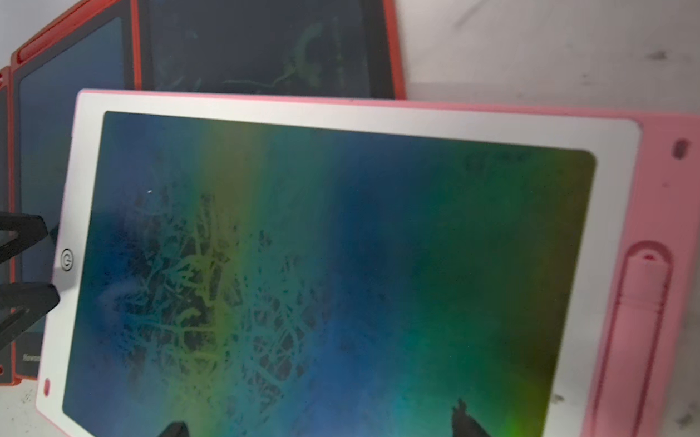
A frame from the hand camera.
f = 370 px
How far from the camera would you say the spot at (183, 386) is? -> Somewhere near 171 millimetres.
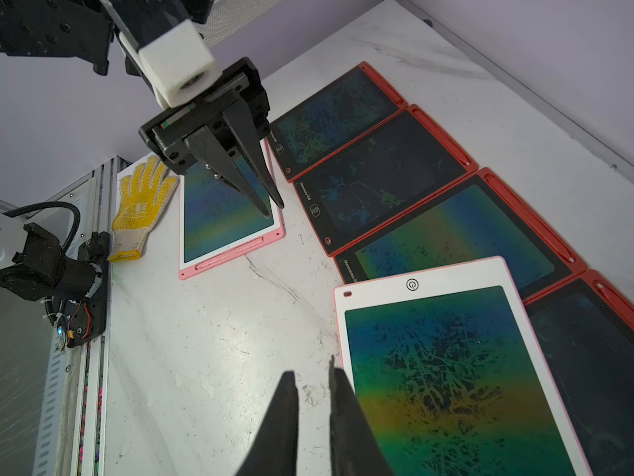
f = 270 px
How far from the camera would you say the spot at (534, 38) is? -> Somewhere near 350 millimetres.
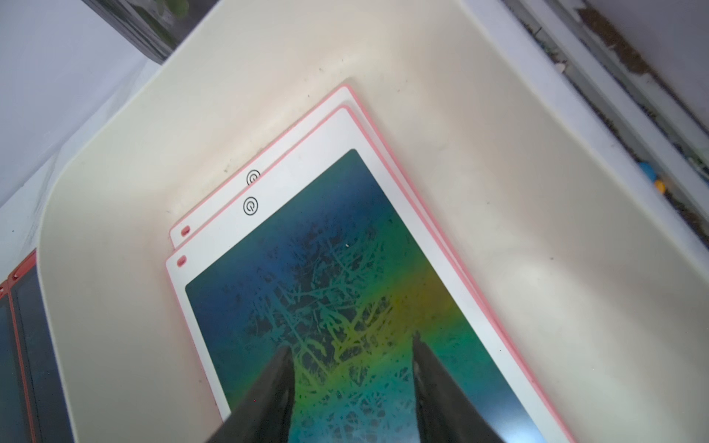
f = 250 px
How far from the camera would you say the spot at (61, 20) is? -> Somewhere near 228 millimetres.
